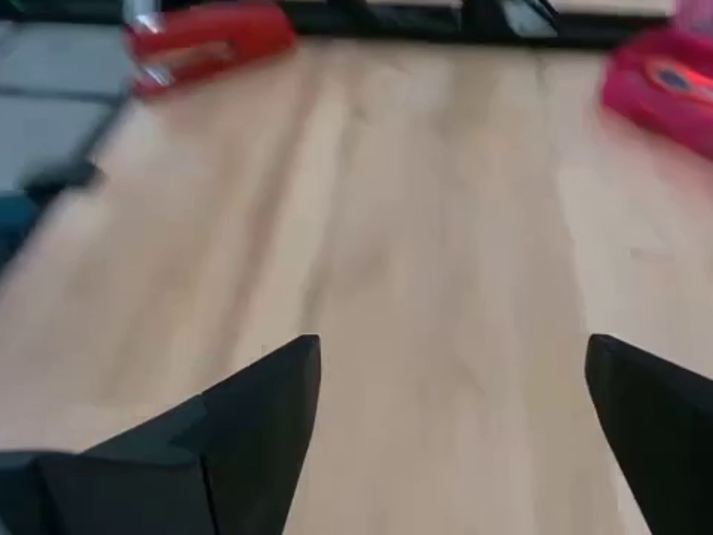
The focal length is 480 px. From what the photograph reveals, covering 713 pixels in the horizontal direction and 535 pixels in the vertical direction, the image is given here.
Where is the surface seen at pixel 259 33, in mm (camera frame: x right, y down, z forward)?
(-104, -253, 533)

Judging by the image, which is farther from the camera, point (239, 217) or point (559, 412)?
point (239, 217)

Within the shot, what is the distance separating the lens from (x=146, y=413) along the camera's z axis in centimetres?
30.3

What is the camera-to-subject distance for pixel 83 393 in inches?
12.41

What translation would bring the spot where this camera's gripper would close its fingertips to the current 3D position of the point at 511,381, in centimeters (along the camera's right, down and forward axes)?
(7.7, 5.3, 18.9)

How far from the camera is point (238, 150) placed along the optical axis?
457mm

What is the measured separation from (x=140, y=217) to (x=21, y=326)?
4.45 inches

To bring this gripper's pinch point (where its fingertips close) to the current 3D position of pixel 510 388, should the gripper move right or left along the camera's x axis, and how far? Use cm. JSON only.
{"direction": "right", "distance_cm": 7.5}

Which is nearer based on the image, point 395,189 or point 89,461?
point 89,461

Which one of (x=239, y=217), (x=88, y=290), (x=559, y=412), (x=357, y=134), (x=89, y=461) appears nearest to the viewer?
(x=89, y=461)

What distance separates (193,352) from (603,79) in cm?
45.2

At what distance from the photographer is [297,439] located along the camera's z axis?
92 mm

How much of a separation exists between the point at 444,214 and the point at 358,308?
0.114m

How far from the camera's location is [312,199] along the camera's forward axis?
41.0cm

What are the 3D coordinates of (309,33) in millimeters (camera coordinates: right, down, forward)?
(-54, -279, 581)

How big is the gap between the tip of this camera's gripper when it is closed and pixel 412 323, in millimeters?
223

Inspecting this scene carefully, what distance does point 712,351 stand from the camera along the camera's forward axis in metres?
0.297

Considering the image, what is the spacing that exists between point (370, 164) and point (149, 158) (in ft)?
0.661

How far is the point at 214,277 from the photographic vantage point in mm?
366

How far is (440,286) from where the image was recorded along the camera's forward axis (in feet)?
1.138

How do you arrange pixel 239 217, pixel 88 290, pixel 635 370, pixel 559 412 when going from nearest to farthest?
pixel 635 370 → pixel 559 412 → pixel 88 290 → pixel 239 217

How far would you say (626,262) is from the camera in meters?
0.349

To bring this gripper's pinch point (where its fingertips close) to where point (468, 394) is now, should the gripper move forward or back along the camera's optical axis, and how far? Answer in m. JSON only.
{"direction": "forward", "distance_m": 0.187}

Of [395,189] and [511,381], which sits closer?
[511,381]

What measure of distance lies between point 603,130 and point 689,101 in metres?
0.077

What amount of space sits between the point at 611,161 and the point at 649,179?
0.122 feet

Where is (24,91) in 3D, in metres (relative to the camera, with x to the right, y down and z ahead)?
(-0.345, -0.184, 0.538)
